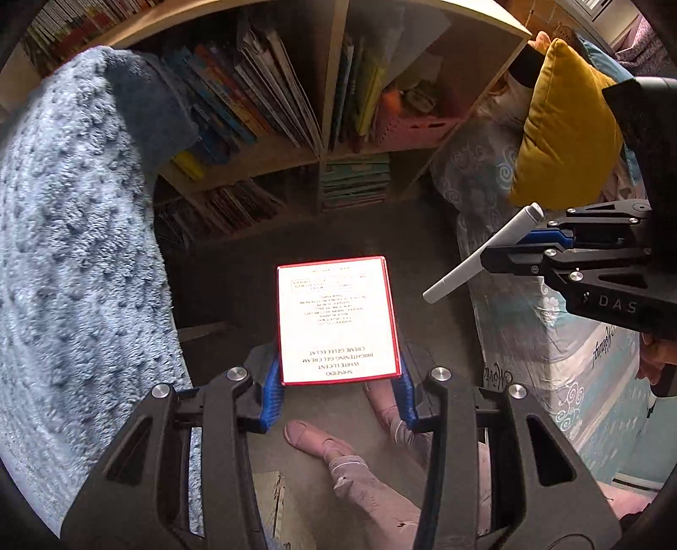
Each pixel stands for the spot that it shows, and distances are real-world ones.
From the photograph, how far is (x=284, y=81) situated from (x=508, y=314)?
28.41 inches

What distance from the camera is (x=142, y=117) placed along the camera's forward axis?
183 millimetres

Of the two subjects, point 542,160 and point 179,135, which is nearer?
point 179,135

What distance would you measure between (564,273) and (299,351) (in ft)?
0.556

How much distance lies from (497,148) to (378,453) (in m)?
1.061

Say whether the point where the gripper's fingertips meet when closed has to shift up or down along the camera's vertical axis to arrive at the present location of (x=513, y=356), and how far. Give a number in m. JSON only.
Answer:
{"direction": "down", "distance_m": 0.213}

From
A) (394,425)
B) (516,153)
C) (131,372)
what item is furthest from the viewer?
(394,425)

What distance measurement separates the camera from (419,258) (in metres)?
0.939

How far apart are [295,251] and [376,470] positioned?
90.5 cm

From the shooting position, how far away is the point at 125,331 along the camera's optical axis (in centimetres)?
17.5

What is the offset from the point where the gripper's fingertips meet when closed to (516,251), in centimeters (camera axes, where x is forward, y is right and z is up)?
(4.1, 13.9, 4.7)

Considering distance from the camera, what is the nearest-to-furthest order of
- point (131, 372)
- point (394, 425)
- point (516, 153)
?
point (131, 372)
point (516, 153)
point (394, 425)

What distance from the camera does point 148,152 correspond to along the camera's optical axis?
0.723 ft

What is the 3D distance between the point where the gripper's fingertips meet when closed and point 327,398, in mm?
820

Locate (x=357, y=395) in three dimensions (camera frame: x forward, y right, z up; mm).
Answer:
(846, 63, -453)

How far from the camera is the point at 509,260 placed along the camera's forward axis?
17.0 cm

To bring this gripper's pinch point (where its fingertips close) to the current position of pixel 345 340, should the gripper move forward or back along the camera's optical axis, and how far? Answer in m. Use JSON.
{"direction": "back", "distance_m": 0.047}

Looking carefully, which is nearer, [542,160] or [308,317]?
[308,317]

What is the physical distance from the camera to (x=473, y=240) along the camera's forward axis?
671 millimetres

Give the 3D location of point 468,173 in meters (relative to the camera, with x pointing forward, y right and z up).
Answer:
(0.622, 0.354, 0.258)

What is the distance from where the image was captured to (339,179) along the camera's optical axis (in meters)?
0.714

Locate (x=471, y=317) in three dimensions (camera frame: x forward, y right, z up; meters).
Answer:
(0.910, 0.512, -0.193)

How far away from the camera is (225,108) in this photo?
350mm

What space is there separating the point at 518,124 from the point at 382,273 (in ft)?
2.061

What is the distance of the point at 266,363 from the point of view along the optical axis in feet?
0.279

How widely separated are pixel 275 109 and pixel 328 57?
5.61 inches

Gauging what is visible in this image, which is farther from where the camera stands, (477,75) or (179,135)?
(477,75)
